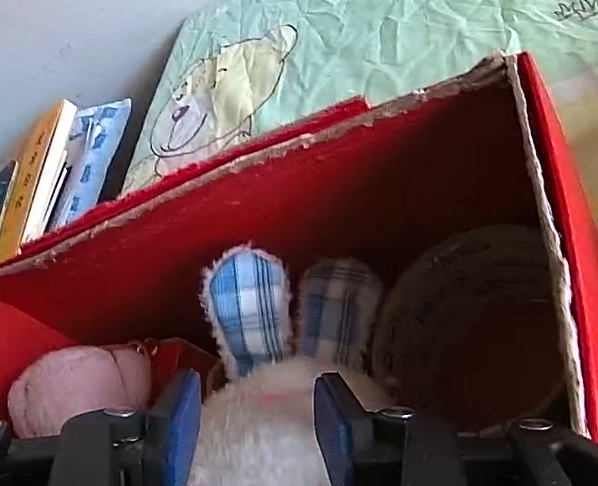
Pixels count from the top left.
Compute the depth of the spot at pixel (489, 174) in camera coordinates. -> 20.0 cm.
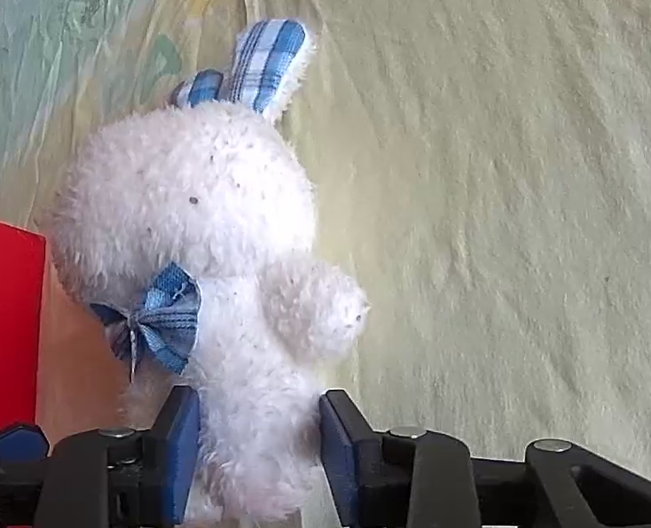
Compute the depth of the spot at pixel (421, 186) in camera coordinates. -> 17.8 cm.
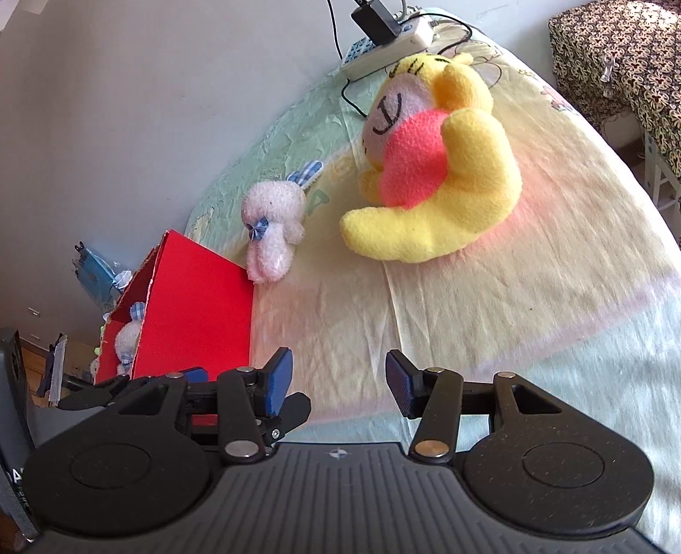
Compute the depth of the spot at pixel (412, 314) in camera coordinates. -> 23.0 cm.
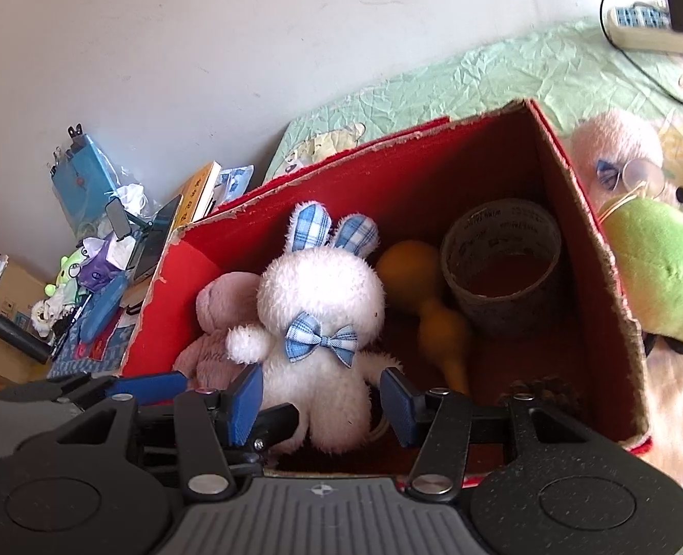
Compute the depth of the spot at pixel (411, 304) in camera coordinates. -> 26.2 cm.
